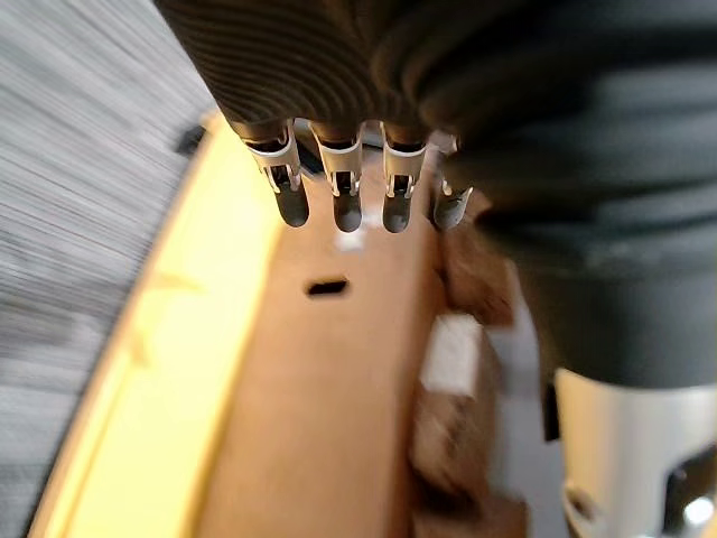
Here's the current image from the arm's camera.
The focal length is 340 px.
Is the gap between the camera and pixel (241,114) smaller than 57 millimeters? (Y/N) N
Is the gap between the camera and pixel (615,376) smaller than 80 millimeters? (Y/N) Y
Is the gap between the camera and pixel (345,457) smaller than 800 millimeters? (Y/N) Y
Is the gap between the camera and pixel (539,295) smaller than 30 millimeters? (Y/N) N
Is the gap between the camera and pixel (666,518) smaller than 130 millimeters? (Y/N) Y
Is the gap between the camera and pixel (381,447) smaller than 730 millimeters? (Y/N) Y
